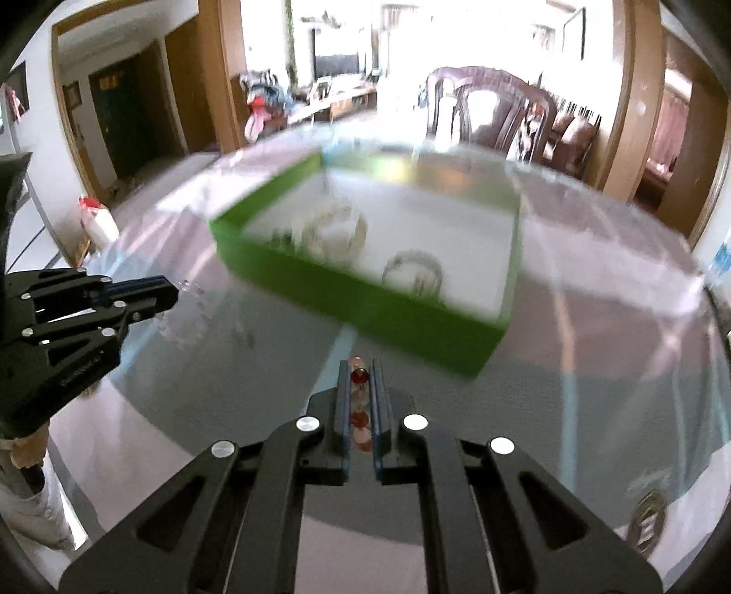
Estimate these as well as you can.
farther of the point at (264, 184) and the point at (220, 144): the point at (220, 144)
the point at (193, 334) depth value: 0.242 meters
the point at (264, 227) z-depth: 0.318 meters
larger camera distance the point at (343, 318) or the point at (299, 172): the point at (299, 172)
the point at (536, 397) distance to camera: 0.191 meters
